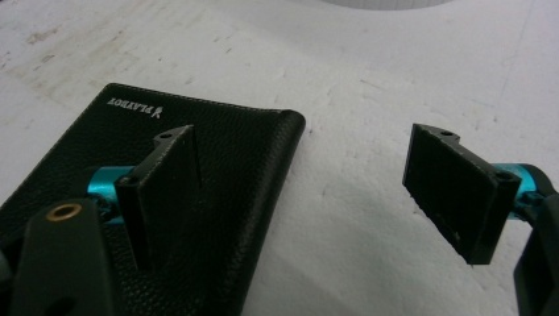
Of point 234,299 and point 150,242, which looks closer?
point 150,242

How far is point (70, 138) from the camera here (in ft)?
0.426

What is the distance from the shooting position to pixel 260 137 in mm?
120

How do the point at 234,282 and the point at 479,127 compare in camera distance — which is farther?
the point at 479,127

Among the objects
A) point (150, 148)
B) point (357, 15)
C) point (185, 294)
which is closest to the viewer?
point (185, 294)

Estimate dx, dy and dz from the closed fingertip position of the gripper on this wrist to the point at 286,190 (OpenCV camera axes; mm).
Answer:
(-5, 6, 12)

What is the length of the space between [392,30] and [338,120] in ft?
0.252

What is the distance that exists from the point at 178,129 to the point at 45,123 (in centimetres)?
13.1

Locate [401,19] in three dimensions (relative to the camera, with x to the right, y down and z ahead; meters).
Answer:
(0.077, -0.087, 0.177)

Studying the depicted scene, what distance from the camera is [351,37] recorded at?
17.2 centimetres

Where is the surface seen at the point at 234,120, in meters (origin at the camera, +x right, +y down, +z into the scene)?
(-0.020, -0.017, 0.126)

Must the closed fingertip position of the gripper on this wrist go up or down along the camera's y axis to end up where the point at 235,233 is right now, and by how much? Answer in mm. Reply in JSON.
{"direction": "down", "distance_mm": 18}

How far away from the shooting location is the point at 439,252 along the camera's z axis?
106mm

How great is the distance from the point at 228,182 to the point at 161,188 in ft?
0.150

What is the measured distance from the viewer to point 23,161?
0.147 metres

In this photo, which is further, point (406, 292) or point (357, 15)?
point (357, 15)

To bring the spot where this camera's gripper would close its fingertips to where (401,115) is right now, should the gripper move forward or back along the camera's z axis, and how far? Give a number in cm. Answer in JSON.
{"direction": "forward", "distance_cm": 2.8}

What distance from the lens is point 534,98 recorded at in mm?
138

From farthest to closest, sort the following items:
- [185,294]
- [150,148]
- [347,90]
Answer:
1. [347,90]
2. [150,148]
3. [185,294]

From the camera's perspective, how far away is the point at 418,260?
105mm

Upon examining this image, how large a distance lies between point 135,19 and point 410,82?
190mm

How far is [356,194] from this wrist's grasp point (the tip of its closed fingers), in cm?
2.6

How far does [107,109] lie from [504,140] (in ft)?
0.610

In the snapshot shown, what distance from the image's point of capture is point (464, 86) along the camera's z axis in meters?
0.146

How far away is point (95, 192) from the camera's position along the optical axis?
2.52 inches

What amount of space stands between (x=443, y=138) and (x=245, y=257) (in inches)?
2.75

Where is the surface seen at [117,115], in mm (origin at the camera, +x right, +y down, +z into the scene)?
(-76, -21, 136)
